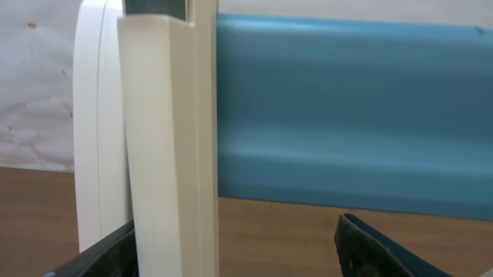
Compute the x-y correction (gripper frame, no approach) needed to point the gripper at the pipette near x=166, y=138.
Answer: You'd go 19 mm to the left and 45 mm up.
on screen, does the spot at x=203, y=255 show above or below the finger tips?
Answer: In the 2D image, the spot at x=203, y=255 is below the finger tips.
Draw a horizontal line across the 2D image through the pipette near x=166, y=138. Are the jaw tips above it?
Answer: No.
